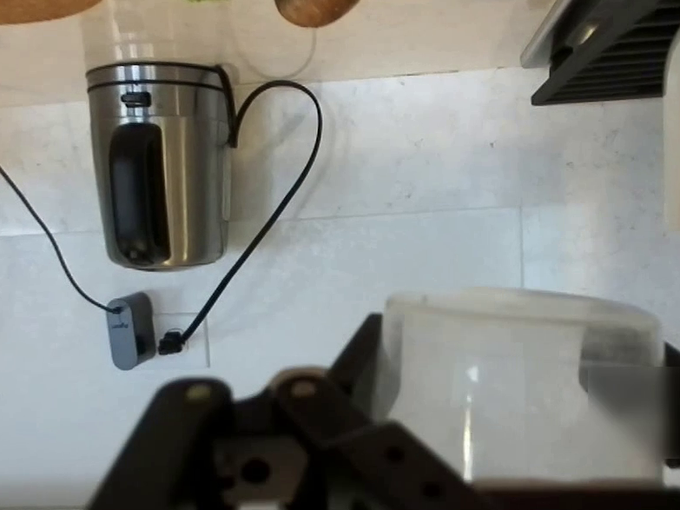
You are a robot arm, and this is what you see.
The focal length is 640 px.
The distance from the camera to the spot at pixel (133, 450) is 10.3 cm.
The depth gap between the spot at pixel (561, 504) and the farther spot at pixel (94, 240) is 71.0 cm.
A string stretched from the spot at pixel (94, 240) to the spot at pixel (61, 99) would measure 16.9 cm.
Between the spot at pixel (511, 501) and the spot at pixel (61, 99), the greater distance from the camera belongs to the spot at pixel (61, 99).
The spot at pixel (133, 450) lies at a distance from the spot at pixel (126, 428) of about 78.4 cm.
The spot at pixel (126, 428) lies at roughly 82.4 cm from the camera.
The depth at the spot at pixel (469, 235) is 73.9 cm.
